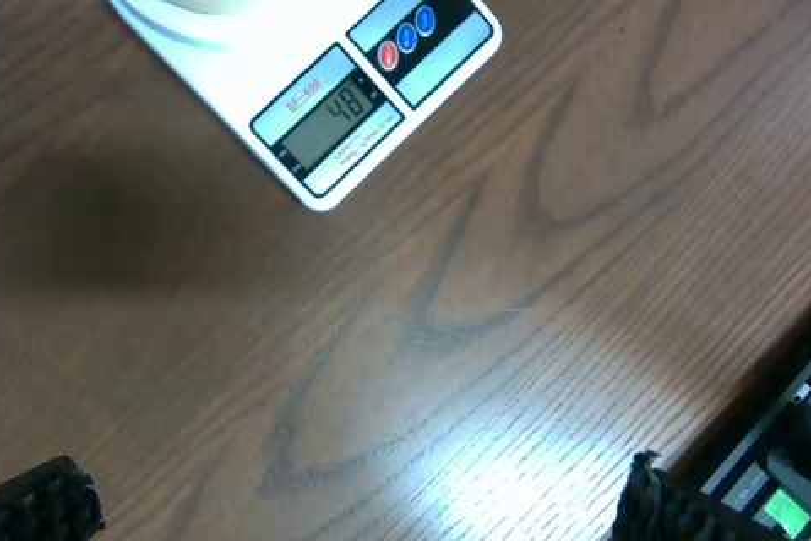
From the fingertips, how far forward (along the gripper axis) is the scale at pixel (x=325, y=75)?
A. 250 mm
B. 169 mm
A. 250 mm
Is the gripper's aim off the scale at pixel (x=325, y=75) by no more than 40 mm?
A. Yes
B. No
B. No
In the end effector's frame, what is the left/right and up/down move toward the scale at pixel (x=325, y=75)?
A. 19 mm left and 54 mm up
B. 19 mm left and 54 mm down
A. 19 mm left and 54 mm up
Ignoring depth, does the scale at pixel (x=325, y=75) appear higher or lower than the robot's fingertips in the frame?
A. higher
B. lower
A. higher
